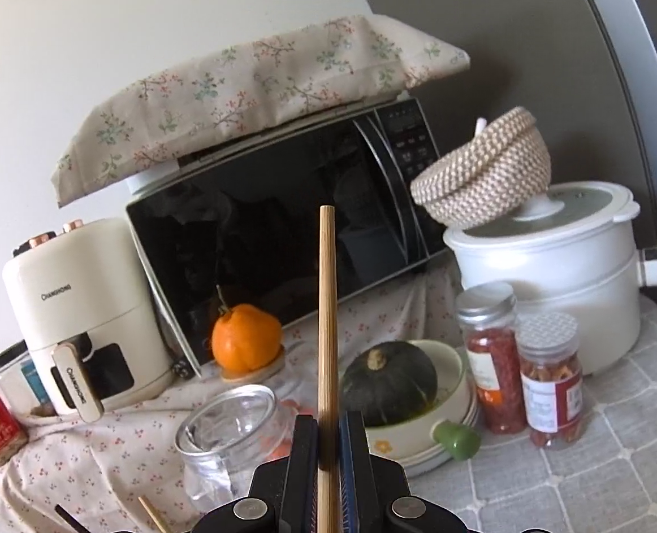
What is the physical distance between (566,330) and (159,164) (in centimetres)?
48.7

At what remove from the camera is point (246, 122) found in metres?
0.520

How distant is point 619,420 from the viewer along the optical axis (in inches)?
12.51

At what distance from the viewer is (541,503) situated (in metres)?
0.279

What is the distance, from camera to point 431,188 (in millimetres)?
446

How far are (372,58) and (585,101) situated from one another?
319mm

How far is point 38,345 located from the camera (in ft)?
1.766

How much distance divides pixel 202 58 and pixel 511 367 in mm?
524

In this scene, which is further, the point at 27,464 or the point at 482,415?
the point at 27,464

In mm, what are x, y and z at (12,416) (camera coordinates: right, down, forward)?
(-557, 245, 550)

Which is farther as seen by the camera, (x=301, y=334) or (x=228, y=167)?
(x=301, y=334)

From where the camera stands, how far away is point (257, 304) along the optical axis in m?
0.574

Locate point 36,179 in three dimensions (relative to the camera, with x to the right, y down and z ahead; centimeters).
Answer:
(-62.0, -20.5, 73.3)

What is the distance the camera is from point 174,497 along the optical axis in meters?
0.545

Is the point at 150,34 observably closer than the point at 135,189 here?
No

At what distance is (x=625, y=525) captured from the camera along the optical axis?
0.216m

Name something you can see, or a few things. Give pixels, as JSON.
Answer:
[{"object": "wooden chopstick", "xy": [327, 328]}]

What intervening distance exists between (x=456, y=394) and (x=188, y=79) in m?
0.491
